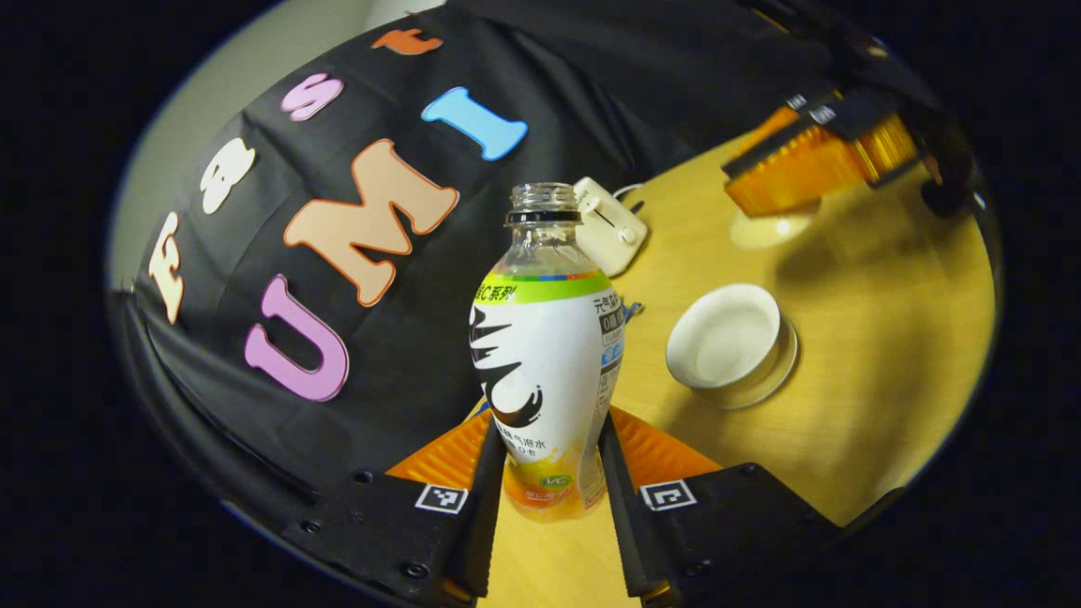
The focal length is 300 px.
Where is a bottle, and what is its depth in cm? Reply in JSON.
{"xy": [546, 317], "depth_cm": 8.8}
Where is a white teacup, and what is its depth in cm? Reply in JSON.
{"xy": [721, 350], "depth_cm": 19.8}
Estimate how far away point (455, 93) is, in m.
0.66
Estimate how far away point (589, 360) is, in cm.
9.0
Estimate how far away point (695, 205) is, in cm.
49.3
